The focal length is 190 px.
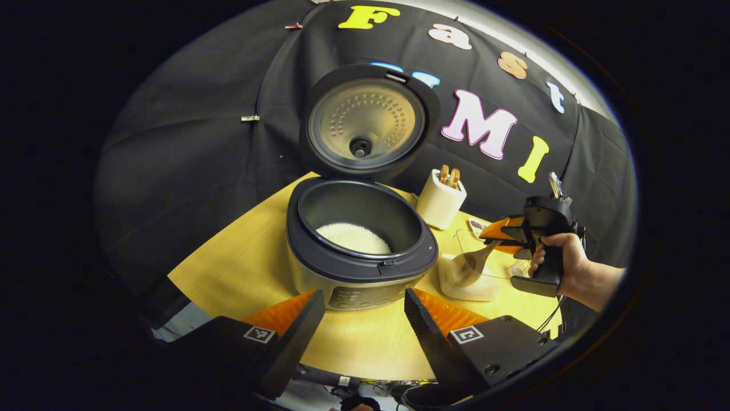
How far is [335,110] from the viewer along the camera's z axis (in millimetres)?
251

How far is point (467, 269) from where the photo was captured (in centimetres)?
30.4

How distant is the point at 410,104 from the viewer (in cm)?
25.3

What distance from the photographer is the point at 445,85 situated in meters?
0.58

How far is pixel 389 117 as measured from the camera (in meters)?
0.28

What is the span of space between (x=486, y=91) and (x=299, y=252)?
3.285 feet

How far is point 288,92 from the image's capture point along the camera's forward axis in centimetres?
65.4

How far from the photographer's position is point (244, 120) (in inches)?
24.39

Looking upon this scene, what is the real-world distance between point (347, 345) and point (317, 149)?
1.226 feet

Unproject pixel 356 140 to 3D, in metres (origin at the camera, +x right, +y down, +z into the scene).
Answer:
(-0.015, -0.142, 0.312)

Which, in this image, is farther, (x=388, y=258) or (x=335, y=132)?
(x=335, y=132)

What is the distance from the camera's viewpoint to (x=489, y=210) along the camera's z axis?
2.742 ft

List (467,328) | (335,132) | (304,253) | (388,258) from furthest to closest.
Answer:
(335,132) → (388,258) → (304,253) → (467,328)

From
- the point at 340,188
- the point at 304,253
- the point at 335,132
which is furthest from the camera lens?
the point at 340,188

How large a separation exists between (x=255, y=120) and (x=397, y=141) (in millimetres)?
768

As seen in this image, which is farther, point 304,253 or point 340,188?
point 340,188

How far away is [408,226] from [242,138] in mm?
848

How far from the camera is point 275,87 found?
0.62 meters

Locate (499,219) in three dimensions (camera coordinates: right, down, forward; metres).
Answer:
(0.785, 0.072, 0.846)

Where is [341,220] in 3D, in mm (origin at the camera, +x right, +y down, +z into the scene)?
(-49, 28, 386)

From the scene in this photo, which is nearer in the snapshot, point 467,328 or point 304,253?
point 467,328

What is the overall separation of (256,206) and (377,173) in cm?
34.3

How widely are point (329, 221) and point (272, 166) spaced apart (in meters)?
0.66
